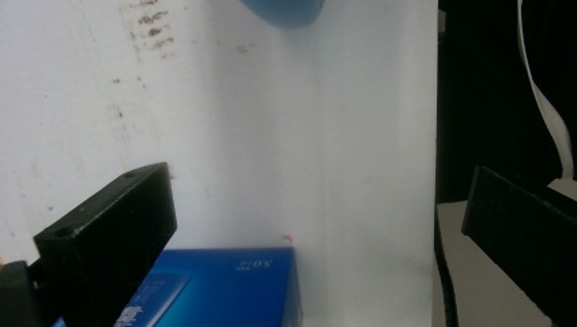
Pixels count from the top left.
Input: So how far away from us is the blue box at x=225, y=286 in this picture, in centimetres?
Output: About 26.1 cm.
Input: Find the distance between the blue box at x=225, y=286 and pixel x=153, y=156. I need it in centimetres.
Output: About 14.6 cm.
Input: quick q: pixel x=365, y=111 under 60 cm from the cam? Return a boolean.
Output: True
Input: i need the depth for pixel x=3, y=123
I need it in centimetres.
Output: About 30.5 cm.
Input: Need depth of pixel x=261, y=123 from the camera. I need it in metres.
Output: About 0.276 m.
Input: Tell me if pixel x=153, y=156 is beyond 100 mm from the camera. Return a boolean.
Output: True
